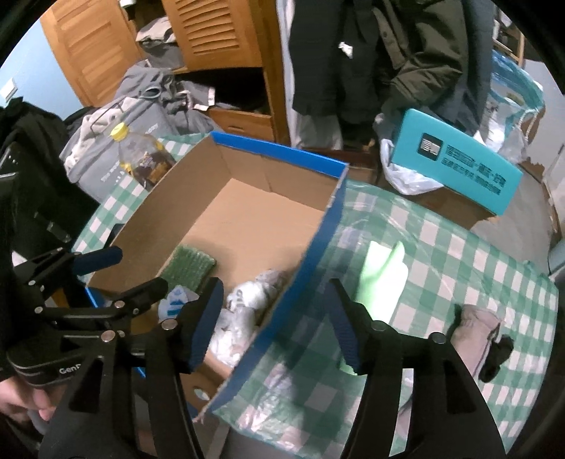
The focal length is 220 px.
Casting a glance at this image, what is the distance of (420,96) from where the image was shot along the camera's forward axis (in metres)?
0.295

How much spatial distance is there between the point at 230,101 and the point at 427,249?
3.205ft

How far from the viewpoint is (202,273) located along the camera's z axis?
0.302 metres

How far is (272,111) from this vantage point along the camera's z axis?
71.0 centimetres

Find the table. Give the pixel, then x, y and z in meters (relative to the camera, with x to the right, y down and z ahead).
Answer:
[459,247], at (0.301, 0.031, 0.256)

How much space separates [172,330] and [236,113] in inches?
35.50

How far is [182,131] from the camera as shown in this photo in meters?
0.778

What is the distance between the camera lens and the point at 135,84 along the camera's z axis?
58.8 cm

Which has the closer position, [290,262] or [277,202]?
[290,262]

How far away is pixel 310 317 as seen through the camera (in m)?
0.250

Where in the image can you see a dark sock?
(494, 357)

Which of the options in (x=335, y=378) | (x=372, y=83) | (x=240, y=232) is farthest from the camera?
(x=372, y=83)

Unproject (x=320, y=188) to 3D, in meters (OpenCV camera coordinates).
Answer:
(0.062, -0.054, 0.284)

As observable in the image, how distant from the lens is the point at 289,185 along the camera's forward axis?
0.322m

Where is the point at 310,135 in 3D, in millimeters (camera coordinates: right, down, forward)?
(129, -327, 707)

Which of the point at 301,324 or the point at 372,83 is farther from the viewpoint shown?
the point at 372,83

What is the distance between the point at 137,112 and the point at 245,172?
0.414 meters

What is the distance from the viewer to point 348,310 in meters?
0.086

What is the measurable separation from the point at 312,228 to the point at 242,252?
11.0cm
